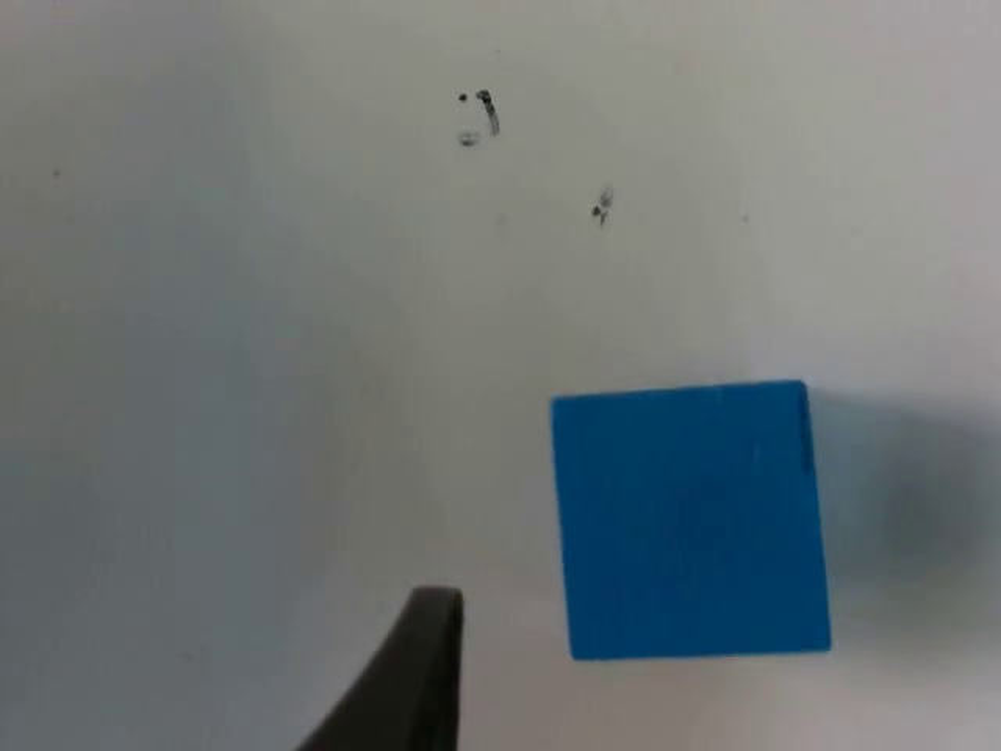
[request] Give your best guess for how wide the blue cube is. No need to be exact.
[reply] I'd estimate 5 cm.
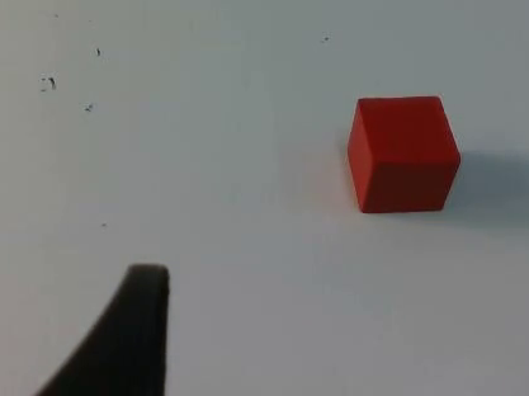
[request] Give your best guess for how wide the red block is. No need to be exact.
[reply] I'd estimate 7 cm.
